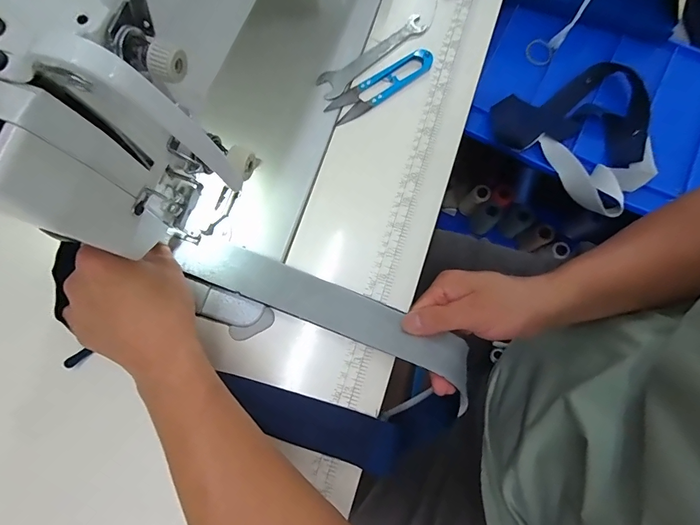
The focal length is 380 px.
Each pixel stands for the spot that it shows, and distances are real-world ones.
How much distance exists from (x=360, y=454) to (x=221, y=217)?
238 millimetres

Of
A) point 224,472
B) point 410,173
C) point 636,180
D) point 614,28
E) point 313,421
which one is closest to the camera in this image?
point 224,472

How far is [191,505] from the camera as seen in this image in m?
0.222

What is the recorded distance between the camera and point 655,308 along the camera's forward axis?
13.56 inches

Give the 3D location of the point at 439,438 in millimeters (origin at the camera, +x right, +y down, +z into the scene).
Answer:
(108, 211, 455)

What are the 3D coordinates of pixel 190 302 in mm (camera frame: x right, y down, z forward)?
(-120, 30, 285)

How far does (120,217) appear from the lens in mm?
192

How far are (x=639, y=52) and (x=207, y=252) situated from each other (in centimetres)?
87.0

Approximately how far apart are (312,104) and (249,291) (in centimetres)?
19.5

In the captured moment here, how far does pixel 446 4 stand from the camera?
40.1cm

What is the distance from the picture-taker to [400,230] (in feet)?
1.152

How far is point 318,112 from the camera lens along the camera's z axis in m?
0.372

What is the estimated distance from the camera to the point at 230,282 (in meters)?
0.335

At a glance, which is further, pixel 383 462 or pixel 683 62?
pixel 683 62

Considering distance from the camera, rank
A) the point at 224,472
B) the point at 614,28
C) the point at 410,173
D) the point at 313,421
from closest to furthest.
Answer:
the point at 224,472
the point at 313,421
the point at 410,173
the point at 614,28

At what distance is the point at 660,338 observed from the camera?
0.317 m

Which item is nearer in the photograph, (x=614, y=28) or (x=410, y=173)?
(x=410, y=173)

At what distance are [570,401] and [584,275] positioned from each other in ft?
0.351

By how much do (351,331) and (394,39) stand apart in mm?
300

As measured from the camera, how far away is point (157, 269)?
279 millimetres

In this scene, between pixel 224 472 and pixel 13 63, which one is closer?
pixel 13 63

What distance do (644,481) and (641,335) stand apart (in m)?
0.129

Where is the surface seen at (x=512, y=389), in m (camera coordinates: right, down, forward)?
(0.174, 0.137, 0.405)
